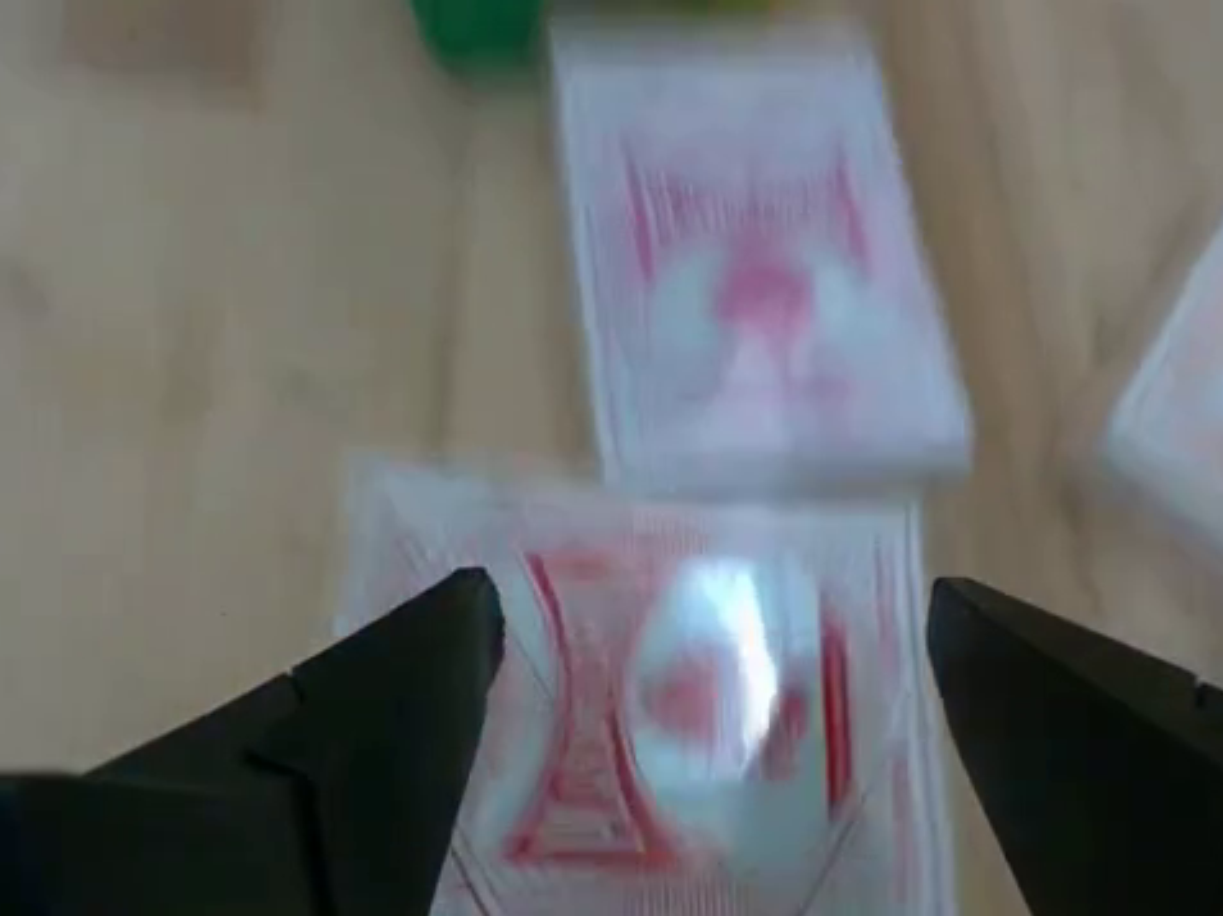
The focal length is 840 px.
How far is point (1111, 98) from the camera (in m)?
0.210
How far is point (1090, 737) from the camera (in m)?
0.074
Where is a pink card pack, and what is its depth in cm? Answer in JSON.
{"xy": [775, 381], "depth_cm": 14.4}
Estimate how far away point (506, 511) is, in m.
0.128
